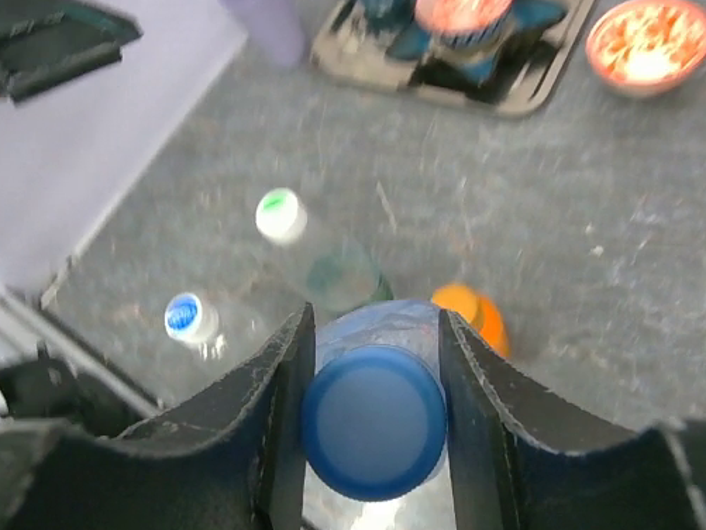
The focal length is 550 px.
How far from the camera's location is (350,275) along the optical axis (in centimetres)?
43.2

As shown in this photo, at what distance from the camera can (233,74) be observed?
2.683 ft

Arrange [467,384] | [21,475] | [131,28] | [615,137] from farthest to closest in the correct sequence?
[615,137] > [131,28] > [467,384] > [21,475]

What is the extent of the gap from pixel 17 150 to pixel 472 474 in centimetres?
79.2

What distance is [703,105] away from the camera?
539mm

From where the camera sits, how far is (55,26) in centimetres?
30.5

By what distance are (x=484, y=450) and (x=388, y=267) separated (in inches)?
20.03

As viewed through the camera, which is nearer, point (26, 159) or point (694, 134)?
point (694, 134)

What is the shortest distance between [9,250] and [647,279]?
78.0cm

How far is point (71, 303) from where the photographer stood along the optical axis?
0.730 meters

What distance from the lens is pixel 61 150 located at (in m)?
0.762

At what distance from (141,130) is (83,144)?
9.0cm

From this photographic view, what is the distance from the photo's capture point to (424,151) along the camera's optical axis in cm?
63.6

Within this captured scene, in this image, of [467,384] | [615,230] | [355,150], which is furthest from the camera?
[355,150]

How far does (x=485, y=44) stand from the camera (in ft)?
2.060

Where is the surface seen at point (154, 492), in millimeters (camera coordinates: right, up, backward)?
(-17, -20, -49)

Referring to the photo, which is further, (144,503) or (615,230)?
(615,230)

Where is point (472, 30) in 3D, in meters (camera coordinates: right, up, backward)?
(0.137, 0.267, -0.610)

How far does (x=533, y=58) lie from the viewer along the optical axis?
2.091ft

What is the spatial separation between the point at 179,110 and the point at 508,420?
2.832 ft

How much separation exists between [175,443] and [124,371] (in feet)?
2.097

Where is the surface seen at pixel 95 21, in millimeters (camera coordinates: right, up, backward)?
(-146, 138, -314)

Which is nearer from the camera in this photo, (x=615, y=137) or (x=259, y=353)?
(x=259, y=353)
